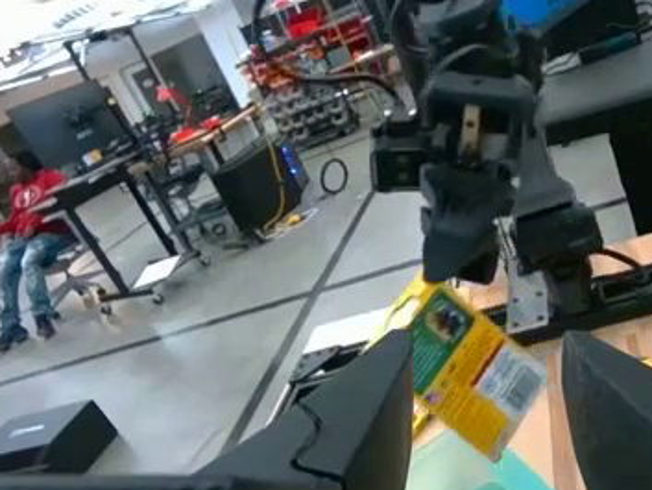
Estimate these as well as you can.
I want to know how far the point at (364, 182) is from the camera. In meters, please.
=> The point at (364, 182) is at a depth of 4.725 meters.
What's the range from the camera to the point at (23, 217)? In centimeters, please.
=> The point at (23, 217) is at a depth of 432.7 centimeters.
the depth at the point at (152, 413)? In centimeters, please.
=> In camera coordinates, the point at (152, 413) has a depth of 285.7 centimeters.
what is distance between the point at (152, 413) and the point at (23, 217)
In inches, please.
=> The direct distance between the point at (152, 413) and the point at (23, 217) works out to 83.1 inches.
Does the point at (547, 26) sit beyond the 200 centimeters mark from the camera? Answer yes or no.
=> No
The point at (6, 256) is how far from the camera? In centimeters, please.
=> Along the camera's viewing axis, the point at (6, 256) is 443.6 centimeters out.
